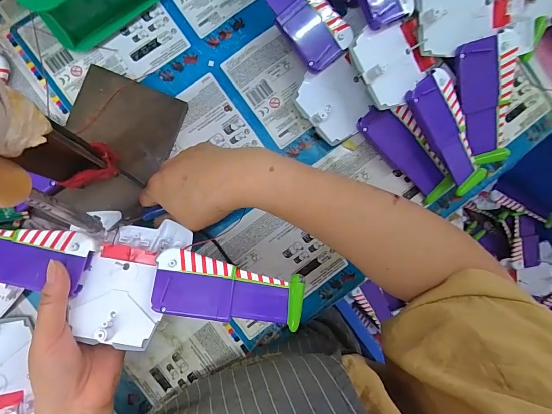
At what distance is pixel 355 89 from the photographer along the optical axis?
35.9 cm

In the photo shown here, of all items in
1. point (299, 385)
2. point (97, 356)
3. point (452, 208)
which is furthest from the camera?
point (452, 208)

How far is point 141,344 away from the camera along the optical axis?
25.4 cm

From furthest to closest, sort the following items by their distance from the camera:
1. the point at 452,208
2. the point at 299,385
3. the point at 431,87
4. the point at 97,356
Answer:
the point at 452,208 → the point at 431,87 → the point at 97,356 → the point at 299,385

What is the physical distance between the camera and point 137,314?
262 millimetres

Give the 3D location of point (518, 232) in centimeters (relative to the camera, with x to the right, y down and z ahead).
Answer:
(46.3, 5.2, 70.3)

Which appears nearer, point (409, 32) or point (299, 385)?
point (299, 385)

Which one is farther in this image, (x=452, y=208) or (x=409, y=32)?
(x=452, y=208)

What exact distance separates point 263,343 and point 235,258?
9.5 cm

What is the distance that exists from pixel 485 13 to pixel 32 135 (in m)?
0.388

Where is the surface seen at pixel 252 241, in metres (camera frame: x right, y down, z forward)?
(-0.026, 0.037, 0.358)

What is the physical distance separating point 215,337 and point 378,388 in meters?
0.179

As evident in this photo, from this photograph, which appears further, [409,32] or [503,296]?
[409,32]

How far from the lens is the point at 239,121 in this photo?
361 millimetres

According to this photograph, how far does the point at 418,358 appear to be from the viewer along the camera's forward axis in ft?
0.764

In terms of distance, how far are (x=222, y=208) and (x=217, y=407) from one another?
5.95 inches

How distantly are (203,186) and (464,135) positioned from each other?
0.267 meters

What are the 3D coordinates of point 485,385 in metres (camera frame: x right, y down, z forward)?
(0.120, 0.104, 0.203)

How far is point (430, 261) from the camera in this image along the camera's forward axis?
0.256 metres

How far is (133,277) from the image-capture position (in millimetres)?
272

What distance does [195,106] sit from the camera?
0.354 metres

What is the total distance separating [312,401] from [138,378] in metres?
0.202

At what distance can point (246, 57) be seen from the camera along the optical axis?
0.362 meters
